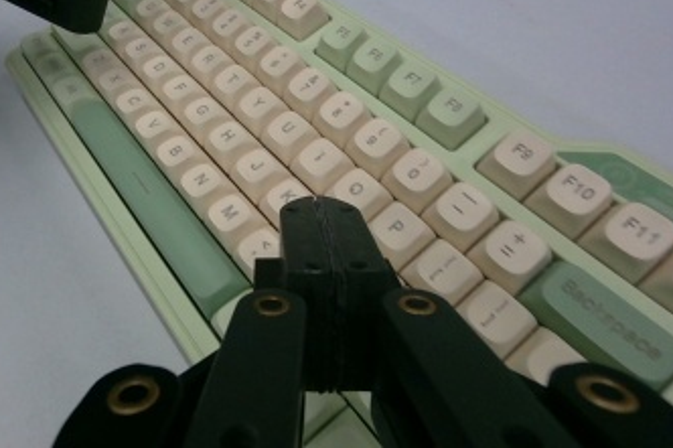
Q1. To hide the green spacebar @ (207, 272), which half of the photo should you cover, the right or left?
A1. Left

Q2. Which half of a non-mirrored copy of this photo contains the green spacebar @ (207, 272), right or left?
A2. Left

